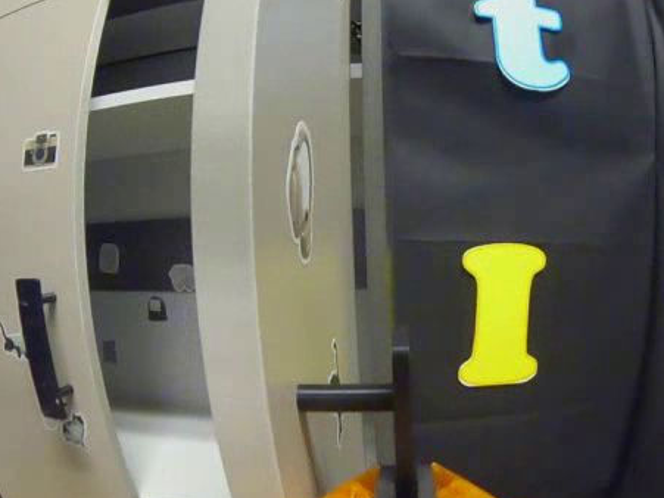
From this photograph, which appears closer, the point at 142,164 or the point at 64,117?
the point at 64,117

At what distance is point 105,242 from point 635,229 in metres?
0.518

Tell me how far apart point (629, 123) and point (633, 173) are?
0.212ft

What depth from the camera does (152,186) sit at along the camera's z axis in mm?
360

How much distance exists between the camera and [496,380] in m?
0.433

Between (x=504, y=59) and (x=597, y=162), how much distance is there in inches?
6.17

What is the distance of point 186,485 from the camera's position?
0.230 metres

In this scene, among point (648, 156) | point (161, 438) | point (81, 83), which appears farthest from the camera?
point (648, 156)

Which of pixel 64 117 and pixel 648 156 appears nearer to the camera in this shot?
pixel 64 117

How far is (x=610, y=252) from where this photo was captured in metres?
0.434

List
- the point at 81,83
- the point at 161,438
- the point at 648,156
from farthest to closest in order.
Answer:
the point at 648,156 → the point at 161,438 → the point at 81,83

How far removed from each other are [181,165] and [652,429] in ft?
1.886

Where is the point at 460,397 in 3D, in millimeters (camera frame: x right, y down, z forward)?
(124, 168, 436)

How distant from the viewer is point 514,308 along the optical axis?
0.432 metres

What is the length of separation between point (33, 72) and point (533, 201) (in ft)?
1.415

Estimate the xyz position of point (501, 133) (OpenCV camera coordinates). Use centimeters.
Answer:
(16.3, -13.0, 42.8)

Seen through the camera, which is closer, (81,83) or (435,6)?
(81,83)

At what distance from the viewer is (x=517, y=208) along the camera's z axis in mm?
431

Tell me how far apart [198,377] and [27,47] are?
0.996ft

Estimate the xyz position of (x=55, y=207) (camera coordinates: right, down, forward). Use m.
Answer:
(-0.131, -0.022, 0.194)

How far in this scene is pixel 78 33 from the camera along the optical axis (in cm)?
19.3

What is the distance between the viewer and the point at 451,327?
0.434 meters

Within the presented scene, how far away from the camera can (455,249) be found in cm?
43.3
